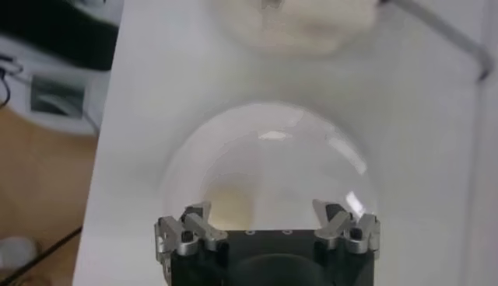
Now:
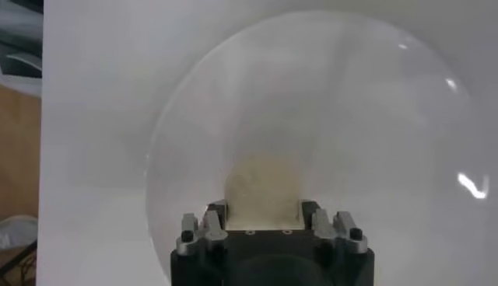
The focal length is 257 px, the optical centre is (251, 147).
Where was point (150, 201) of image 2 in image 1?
[159, 211]
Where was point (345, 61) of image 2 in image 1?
[283, 130]
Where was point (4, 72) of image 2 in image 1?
[32, 108]
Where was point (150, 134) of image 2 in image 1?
[163, 168]
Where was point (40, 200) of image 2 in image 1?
[88, 207]
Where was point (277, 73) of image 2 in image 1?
[242, 136]
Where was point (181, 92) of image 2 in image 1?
[185, 145]
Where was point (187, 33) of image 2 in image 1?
[190, 109]
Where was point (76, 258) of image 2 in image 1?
[106, 247]
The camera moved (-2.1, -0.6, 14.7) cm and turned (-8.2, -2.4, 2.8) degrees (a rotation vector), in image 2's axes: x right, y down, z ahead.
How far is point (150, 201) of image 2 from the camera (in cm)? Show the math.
In image 1: (159, 211)
Lens distortion: small
Corrected for the turn = (159, 211) rotated by (8.2, 2.4, -2.8) degrees = (175, 176)
Disparity in x = 175 − 150 = 25 px
Pixels from centre = 175 − 251 = -76 px
Depth = (focal length × move right − pixels from centre × move ahead) / disparity = (257 × (-2.1) − (-76) × 14.7) / 25 = (-539.7 − (-1117.2)) / 25 = 577.5 / 25 = 23.1 cm
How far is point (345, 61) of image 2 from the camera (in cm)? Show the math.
In image 1: (283, 130)
Lens distortion: small
Corrected for the turn = (283, 130) rotated by (8.2, 2.4, -2.8) degrees = (293, 90)
Disparity in x = 293 − 345 = -52 px
Pixels from centre = 293 − 251 = 42 px
Depth = (focal length × move right − pixels from centre × move ahead) / disparity = (257 × (-2.1) − 42 × 14.7) / (-52) = (-539.7 − 617.4) / (-52) = -1157.1 / (-52) = 22.3 cm
